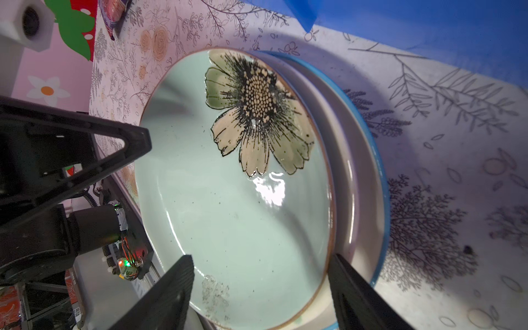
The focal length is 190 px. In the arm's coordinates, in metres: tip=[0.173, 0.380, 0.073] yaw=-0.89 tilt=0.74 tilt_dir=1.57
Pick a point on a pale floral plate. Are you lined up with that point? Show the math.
Pale floral plate: at (233, 175)
Going straight down, the gripper lands at: (287, 241)
Error right in the picture ≈ -0.045 m
Error up in the picture ≈ 0.039 m
Picture right, in the arm's axes = (cos(yaw), sin(yaw)) = (cos(-0.89), sin(-0.89)) = (0.629, -0.777)
Picture up, in the arm's axes = (-sin(yaw), cos(yaw)) = (0.777, 0.629)
Move = error right × picture right + error up × picture up = -0.045 × (0.629, -0.777) + 0.039 × (0.777, 0.629) = (0.002, 0.059) m
Target = tip + move = (0.173, 0.380) + (0.002, 0.059) = (0.175, 0.439) m
Distance to move = √(0.002² + 0.059²) = 0.059 m
Lined up (within 0.02 m)? 0.059 ≥ 0.02, so no
